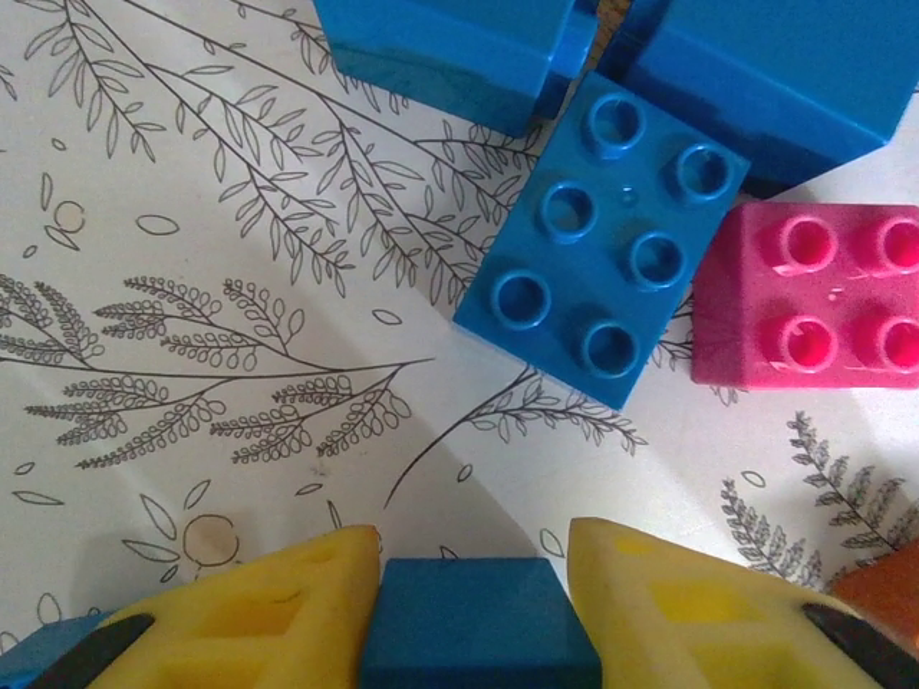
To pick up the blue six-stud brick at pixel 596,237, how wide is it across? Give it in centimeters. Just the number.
3.1

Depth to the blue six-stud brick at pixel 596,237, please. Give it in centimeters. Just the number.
9.0

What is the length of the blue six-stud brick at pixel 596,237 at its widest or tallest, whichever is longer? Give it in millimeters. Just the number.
45

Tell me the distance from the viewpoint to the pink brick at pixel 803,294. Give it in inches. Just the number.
3.6

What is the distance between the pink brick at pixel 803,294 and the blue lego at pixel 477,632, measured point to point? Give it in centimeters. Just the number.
7.4

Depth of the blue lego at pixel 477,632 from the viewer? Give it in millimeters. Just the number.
78

